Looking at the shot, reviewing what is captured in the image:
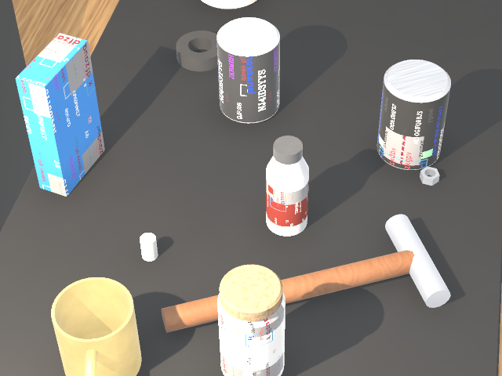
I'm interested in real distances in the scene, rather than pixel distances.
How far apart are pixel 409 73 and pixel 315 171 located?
15.6 cm

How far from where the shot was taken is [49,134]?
3.578 feet

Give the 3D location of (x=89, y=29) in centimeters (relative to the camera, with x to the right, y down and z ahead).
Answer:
(-41.3, -40.5, 259.5)

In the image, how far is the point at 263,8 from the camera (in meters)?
1.413

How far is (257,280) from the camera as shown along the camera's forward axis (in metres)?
0.906

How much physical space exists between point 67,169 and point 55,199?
0.134 feet

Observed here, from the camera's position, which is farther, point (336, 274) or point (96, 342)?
point (336, 274)

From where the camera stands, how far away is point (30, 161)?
2.150 metres

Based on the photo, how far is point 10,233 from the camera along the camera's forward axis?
1.117 meters

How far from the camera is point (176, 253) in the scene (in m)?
1.093

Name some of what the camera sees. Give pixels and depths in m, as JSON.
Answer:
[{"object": "nut", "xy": [428, 178], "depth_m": 1.155}, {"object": "bottle", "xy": [287, 188], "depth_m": 1.056}]

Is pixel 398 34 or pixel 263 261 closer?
pixel 263 261

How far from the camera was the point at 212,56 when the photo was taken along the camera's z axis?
1.306m

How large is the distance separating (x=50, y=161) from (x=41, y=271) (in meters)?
0.126

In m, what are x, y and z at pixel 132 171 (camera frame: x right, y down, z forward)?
(-0.138, -0.019, 1.183)

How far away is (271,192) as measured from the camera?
107.2 centimetres

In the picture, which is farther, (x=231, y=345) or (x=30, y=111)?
(x=30, y=111)

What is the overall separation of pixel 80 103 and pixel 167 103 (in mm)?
171
